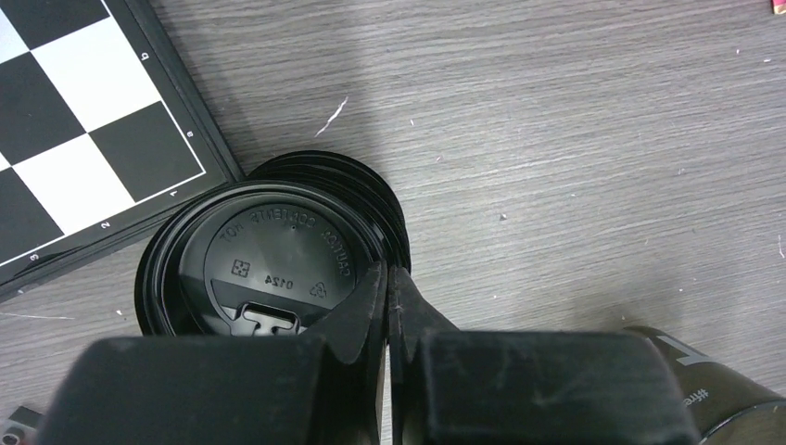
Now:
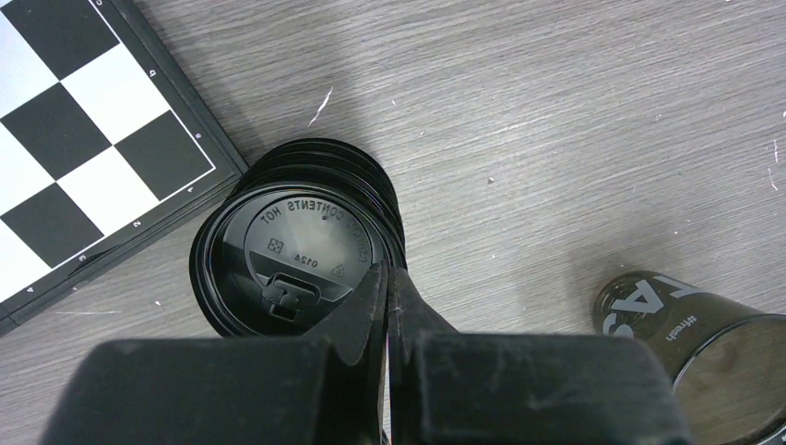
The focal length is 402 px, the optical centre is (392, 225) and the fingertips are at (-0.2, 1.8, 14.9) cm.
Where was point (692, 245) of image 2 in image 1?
[695, 304]
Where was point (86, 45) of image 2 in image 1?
[68, 14]
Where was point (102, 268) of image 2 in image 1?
[57, 271]
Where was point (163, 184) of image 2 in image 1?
[142, 183]
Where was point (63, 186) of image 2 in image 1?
[20, 173]
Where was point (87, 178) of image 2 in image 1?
[52, 167]
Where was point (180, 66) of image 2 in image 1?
[177, 51]
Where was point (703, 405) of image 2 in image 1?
out of view
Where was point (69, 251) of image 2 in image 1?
[20, 247]
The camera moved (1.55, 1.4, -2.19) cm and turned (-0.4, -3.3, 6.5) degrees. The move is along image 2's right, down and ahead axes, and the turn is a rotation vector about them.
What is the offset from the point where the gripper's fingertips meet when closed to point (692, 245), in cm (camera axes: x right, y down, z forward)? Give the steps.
In image 1: (695, 304)
Lens distortion: small
With the camera's turn undone = (695, 304) rotated by (0.4, 3.3, -6.5) degrees = (740, 267)
Disparity in x = 740 − 692 = 48 px
Pixels from centre = 740 − 392 = 348 px
Depth = (focal length × move right − pixels from centre × move ahead) / disparity = (402 × 1.55 − 348 × (-2.19)) / 48 = (623.1 − (-762.12)) / 48 = 1385.22 / 48 = 28.9 cm
Right of the camera ≈ 21.9 cm
Down from the camera ≈ 1.5 cm
From the fingertips = (right, down, depth) − fingertips = (21.9, 1.5, 28.9) − (-0.2, 1.8, 14.9) = (22.1, -0.3, 14.0) cm
Is that point where the fingertips would close? no
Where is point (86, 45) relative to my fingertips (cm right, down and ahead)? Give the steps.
In image 1: (68, 14)
Lens distortion: small
With the camera's turn undone = (68, 14) rotated by (0.4, 3.3, -6.5) degrees = (83, 55)
Disparity in y = 55 − 45 = 10 px
Pixels from centre = 55 − 225 = -170 px
Depth = (focal length × move down − pixels from centre × move ahead) / disparity = (402 × 1.4 − (-170) × (-2.19)) / 10 = (562.8 − 372.3) / 10 = 190.5 / 10 = 19.1 cm
Right of the camera ≈ -14.8 cm
Down from the camera ≈ -8.6 cm
From the fingertips = (right, down, depth) − fingertips = (-14.8, -8.6, 19.1) − (-0.2, 1.8, 14.9) = (-14.6, -10.4, 4.2) cm
Is that point where the fingertips would close? no
